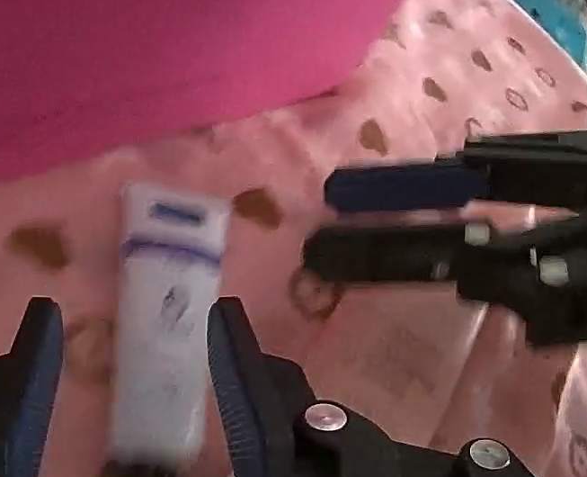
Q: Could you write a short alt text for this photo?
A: Dark gripper jaws hover around a white tube on a pink, heart-patterned cloth.
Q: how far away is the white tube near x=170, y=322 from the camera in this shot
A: 0.155 m
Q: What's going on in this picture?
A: A white tube with a purple stripe lies on a pink cloth with brown hearts, with dark gripper jaws on either side of it, another dark jointed gripper to the right and a bright pink object at the top.
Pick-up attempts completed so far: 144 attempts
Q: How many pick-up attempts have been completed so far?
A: So far, 144 attempts have been completed.
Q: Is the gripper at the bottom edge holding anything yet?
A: Nothing clearly gripped yet
